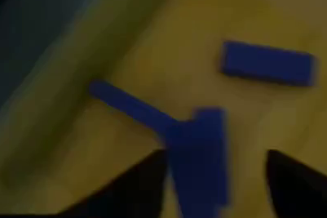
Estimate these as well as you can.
Q: Which way and how far, horizontally and vertically, to line the fingers up with the dark blue block located at (198, 164)? (Unit: centimetres)
A: 0.7 cm to the left and 4.3 cm down, roughly.
Q: Is the dark blue block located at (198, 164) still farther away than 10 cm along the line the tool tip is pointing? (yes/no)
A: No
